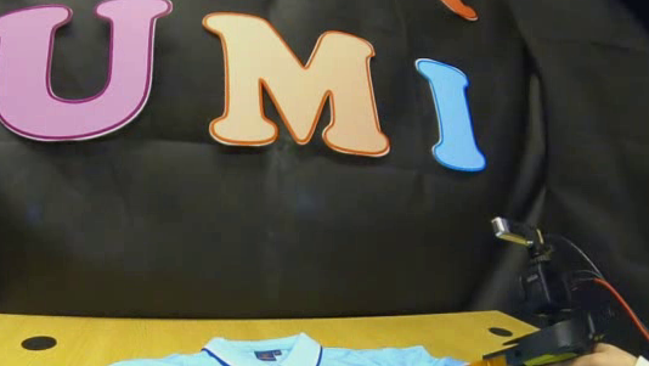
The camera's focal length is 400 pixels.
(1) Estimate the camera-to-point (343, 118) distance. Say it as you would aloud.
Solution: Twenty-seven inches
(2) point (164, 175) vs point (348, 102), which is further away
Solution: Point (348, 102)
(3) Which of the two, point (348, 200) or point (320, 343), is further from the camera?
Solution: Point (348, 200)
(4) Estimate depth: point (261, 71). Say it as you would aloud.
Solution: Twenty-six inches
